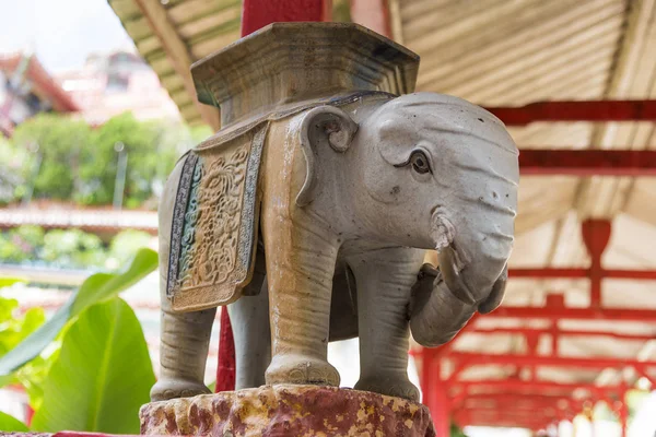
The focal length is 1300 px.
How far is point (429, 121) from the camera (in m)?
1.506
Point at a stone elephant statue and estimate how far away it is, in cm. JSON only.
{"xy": [354, 240], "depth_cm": 160.8}
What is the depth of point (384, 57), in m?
1.711
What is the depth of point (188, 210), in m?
1.707
